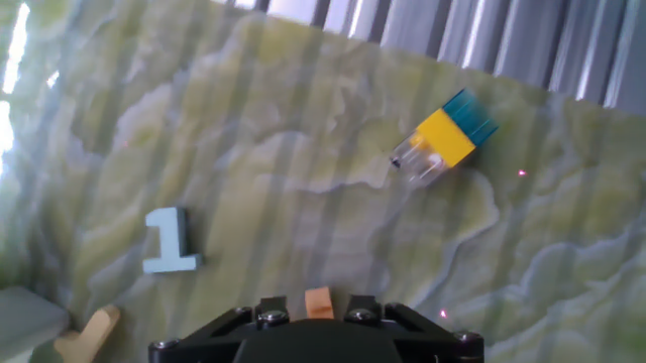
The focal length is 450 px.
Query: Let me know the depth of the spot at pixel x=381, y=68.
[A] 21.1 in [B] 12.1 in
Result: B
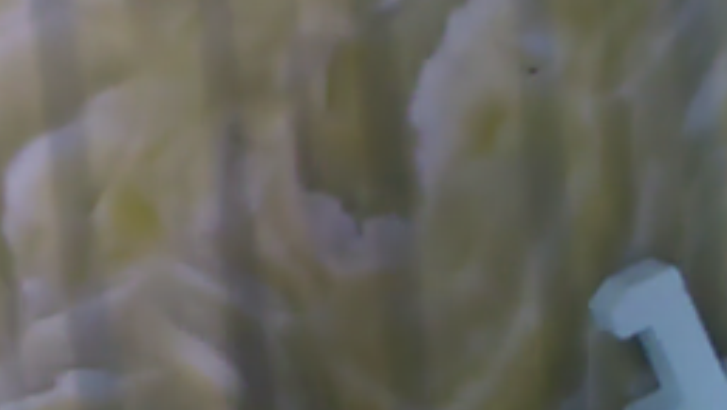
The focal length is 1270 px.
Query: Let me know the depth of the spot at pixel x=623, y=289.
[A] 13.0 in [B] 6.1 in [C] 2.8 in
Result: A
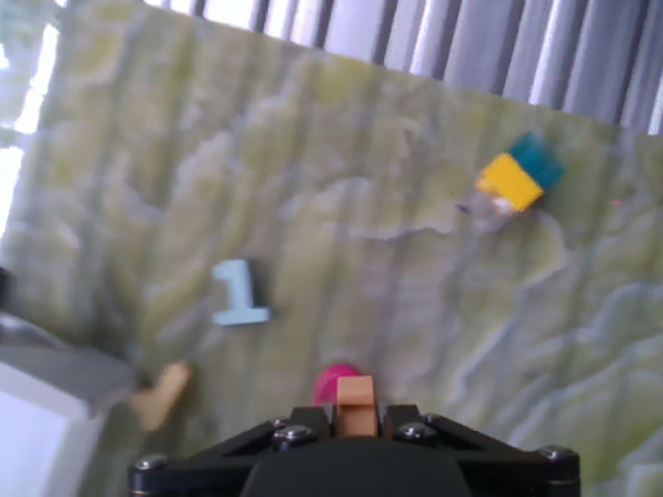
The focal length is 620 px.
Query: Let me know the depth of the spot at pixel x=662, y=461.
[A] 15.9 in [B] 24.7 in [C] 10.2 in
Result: A
